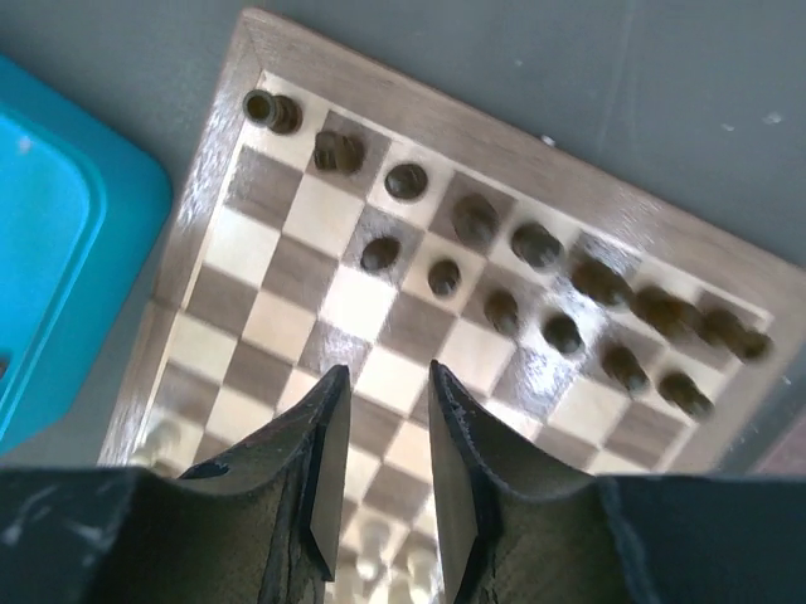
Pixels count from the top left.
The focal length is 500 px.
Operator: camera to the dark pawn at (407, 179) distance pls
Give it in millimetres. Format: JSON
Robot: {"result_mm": 210}
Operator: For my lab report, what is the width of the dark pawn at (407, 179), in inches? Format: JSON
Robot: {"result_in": 0.7}
